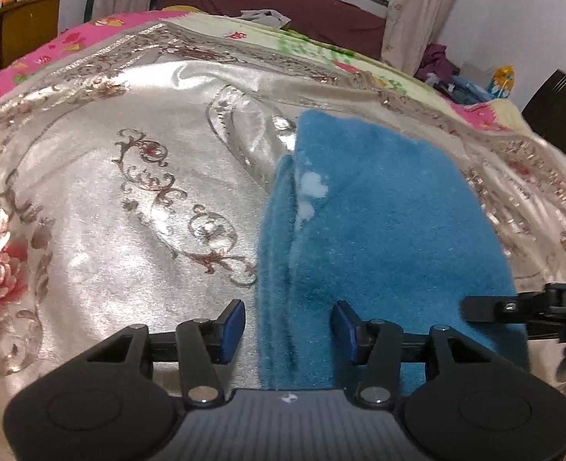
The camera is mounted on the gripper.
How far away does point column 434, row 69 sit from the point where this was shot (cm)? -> That's 158.8 centimeters.
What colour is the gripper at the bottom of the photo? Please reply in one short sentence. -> The gripper is black.
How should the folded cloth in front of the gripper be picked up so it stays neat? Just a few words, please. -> Support it from underneath, keeping folds together
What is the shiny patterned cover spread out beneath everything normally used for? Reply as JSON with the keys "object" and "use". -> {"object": "shiny patterned cover", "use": "covering and decorating a bed"}
